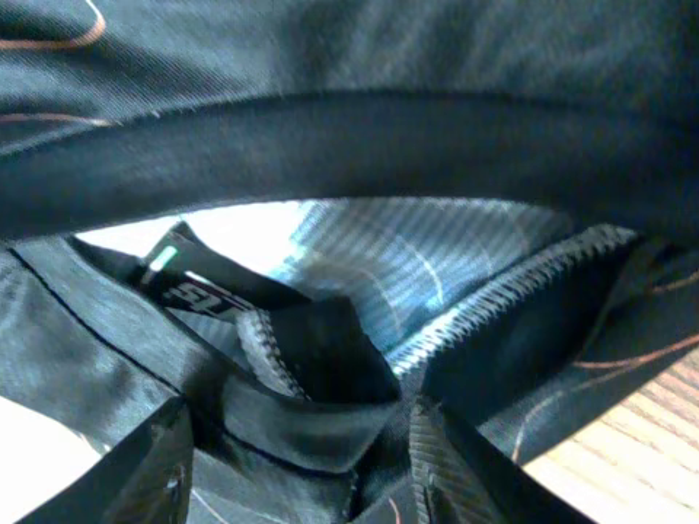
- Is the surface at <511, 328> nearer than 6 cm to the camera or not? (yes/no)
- No
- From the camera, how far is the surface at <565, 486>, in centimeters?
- About 13.5 cm from the camera.
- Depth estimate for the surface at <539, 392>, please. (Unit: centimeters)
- I'd say 9.5 cm.
